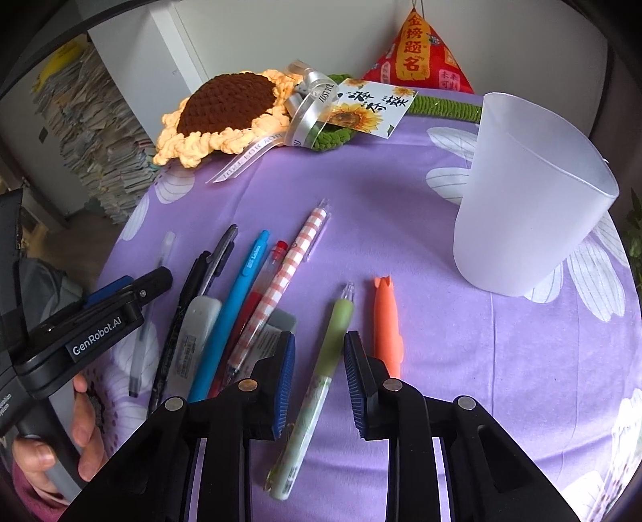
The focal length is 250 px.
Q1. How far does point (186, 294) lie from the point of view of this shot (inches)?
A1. It's 6.2 inches away.

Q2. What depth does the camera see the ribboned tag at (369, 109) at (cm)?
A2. The ribboned tag at (369, 109) sits about 19.7 centimetres away.

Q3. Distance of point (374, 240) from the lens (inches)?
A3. Maybe 6.2 inches.

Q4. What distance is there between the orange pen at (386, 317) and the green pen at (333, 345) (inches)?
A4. Just about 1.2 inches.

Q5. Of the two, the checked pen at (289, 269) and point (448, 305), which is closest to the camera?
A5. Point (448, 305) is closest.

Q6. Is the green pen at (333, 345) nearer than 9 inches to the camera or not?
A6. yes

